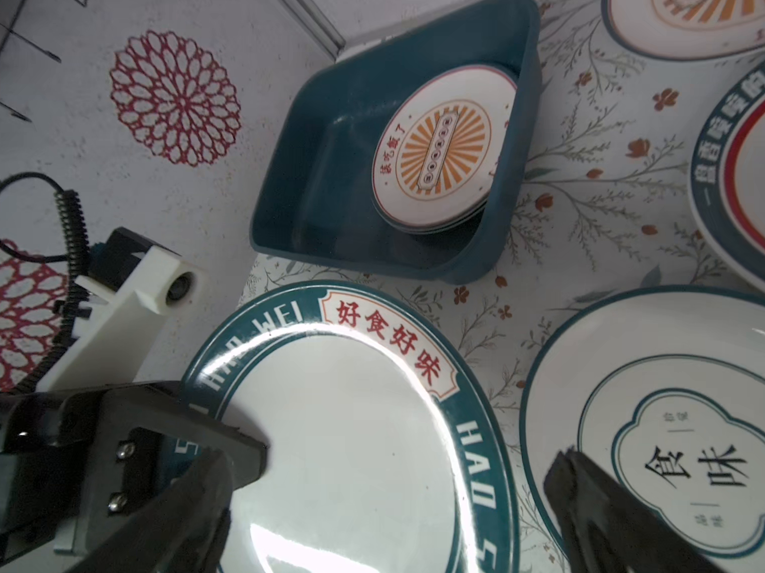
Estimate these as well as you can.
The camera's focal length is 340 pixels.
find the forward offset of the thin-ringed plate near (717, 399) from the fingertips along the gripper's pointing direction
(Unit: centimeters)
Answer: 8.2 centimeters
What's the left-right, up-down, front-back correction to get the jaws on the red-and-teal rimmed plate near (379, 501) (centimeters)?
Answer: left 0.7 centimeters, down 6.5 centimeters, forward 3.2 centimeters
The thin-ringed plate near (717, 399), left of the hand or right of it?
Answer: right
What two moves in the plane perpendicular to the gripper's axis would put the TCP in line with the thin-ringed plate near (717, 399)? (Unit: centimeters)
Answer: right 18.8 centimeters, down 5.9 centimeters
